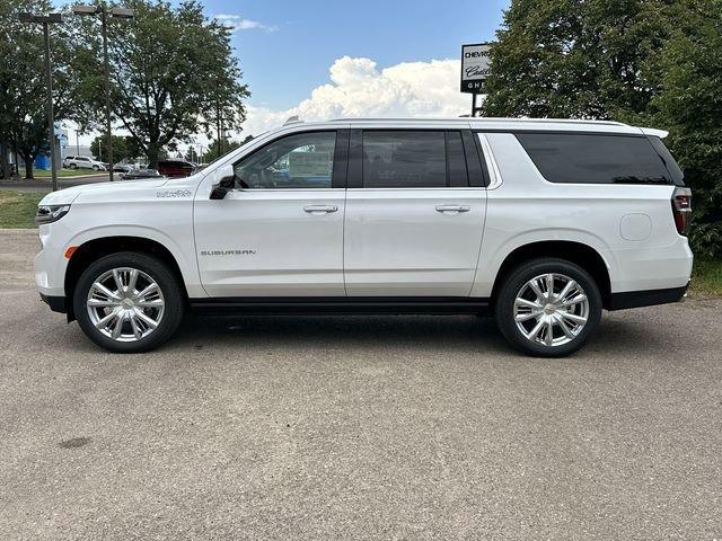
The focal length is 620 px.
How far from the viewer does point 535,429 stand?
3.81m

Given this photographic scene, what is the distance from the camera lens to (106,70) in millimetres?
22875

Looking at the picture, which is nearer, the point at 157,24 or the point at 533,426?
the point at 533,426

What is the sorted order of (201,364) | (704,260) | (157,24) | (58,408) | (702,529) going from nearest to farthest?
(702,529) < (58,408) < (201,364) < (704,260) < (157,24)

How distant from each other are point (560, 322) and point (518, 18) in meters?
15.1

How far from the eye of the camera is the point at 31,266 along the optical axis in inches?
375

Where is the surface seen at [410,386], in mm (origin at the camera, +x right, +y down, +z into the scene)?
(358, 843, 4520)

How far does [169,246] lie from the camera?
5035 millimetres

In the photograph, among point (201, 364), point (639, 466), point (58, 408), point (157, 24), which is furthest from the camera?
point (157, 24)

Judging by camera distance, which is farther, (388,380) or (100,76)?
(100,76)

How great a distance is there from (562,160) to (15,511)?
4.49 m

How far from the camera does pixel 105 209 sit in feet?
16.4

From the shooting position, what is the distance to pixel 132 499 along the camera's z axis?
301 centimetres

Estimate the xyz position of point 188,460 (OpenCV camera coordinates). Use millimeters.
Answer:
(-944, 1043, 3398)

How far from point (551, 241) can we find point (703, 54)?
522cm

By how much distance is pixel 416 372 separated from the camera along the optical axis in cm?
482

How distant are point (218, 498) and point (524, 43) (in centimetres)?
1585

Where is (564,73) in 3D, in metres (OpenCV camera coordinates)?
(5.13, -4.96, 15.61)

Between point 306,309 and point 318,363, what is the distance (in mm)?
473

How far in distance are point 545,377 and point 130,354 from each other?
338 centimetres

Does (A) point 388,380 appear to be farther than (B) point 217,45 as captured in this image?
No

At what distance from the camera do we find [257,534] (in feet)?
8.98

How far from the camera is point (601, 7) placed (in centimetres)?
1484
